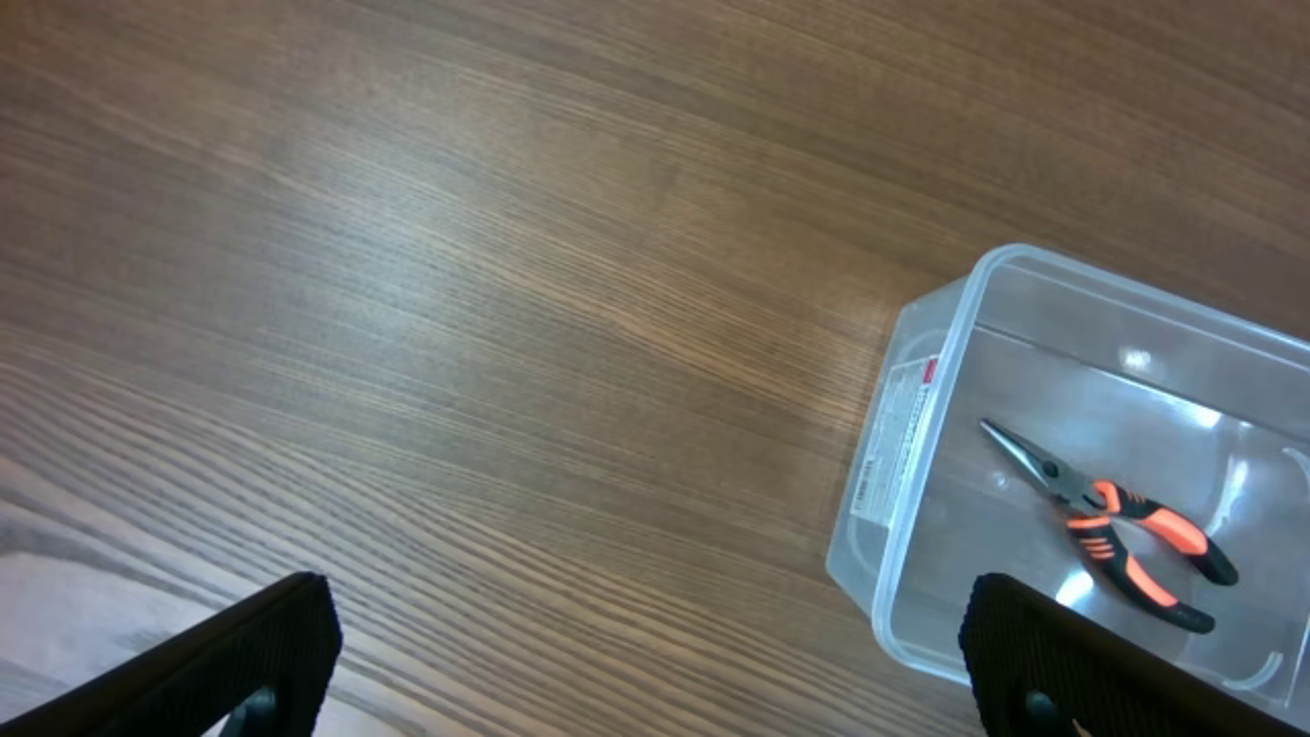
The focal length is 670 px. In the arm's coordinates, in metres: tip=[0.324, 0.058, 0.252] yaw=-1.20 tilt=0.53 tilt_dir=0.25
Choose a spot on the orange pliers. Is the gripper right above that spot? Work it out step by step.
Orange pliers: at (1094, 500)
Where the gripper would land: (621, 464)
Gap right in the image ≈ 0.264 m
Gap up in the image ≈ -0.019 m
Image right, in the arm's axes = (cos(yaw), sin(yaw)) = (cos(-1.20), sin(-1.20)) = (0.362, -0.932)
Image up, in the arm's axes = (-sin(yaw), cos(yaw)) = (0.932, 0.362)
Move = gap right × image right + gap up × image up = 0.264 × (0.362, -0.932) + (-0.019) × (0.932, 0.362) = (0.078, -0.253) m
Target = tip + move = (0.324, 0.058) + (0.078, -0.253) = (0.402, -0.195) m
Distance to move = √(0.078² + (-0.253)²) = 0.265 m
Lined up (within 0.02 m)? 0.265 ≥ 0.02, so no
